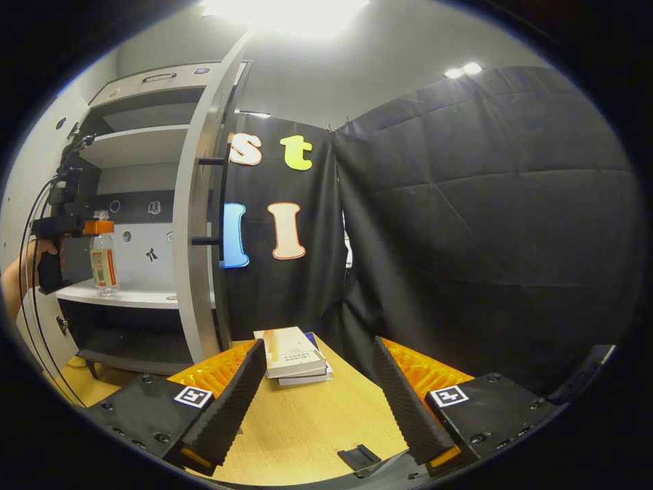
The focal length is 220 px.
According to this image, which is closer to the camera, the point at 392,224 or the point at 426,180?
the point at 426,180

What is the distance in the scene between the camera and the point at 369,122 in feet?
3.37

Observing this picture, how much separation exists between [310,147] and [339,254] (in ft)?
2.53

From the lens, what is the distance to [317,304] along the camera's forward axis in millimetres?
1125

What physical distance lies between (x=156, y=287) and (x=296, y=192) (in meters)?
0.86

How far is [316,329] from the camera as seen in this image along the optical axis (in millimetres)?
1109

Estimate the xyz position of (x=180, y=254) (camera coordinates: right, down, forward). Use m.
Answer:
(-0.151, 0.010, 0.188)

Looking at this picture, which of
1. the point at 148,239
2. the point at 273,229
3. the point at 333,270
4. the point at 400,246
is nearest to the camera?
the point at 148,239

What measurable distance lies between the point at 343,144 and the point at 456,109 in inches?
29.60

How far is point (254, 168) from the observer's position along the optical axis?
101.6cm

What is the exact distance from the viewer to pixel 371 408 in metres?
0.43

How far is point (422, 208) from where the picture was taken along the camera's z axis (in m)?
0.78

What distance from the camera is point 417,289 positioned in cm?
80.6

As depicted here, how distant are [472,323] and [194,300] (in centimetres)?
79.9

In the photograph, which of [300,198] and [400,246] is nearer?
[400,246]

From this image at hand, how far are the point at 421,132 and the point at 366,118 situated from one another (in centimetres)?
43.8

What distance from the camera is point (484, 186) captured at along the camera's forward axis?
0.56 m

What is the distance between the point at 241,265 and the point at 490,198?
0.98m

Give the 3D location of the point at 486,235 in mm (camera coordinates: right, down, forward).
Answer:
(516, -39, 565)

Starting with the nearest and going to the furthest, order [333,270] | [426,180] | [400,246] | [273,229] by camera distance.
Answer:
[426,180] < [400,246] < [273,229] < [333,270]

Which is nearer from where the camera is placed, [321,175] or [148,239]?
[148,239]

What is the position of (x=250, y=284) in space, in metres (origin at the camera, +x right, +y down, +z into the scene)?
(-0.350, 0.208, 0.947)

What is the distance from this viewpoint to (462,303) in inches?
24.92
